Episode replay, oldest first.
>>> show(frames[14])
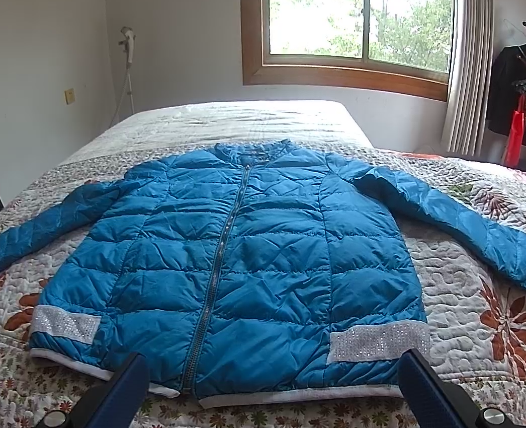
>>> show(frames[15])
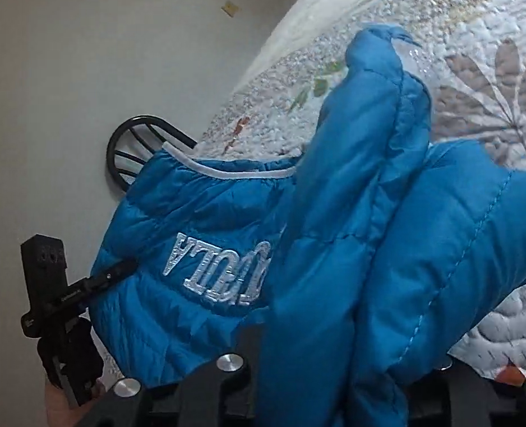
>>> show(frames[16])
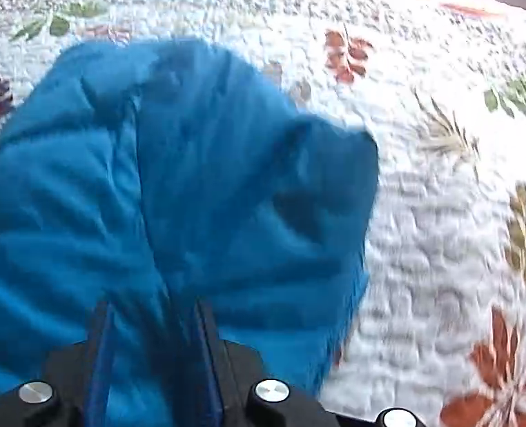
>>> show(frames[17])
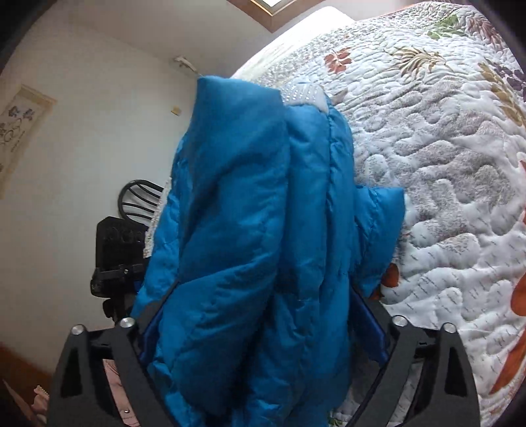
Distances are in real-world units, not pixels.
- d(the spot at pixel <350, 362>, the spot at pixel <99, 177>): 1611 mm.
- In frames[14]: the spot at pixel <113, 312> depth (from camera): 299 mm.
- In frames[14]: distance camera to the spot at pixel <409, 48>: 1850 mm.
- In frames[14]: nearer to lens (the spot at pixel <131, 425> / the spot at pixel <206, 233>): The spot at pixel <131, 425>.
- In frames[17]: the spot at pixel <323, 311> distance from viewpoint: 74 mm.
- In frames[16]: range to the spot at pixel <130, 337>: 154 mm.
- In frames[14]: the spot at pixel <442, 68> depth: 1884 mm.
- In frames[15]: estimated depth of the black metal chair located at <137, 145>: 1370 mm.
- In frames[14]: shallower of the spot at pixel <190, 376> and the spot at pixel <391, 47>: The spot at pixel <190, 376>.
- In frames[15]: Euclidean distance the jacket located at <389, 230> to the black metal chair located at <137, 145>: 1439 mm.
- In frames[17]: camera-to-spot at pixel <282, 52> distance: 474 mm.
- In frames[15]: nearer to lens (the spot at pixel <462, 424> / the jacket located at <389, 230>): The spot at pixel <462, 424>.
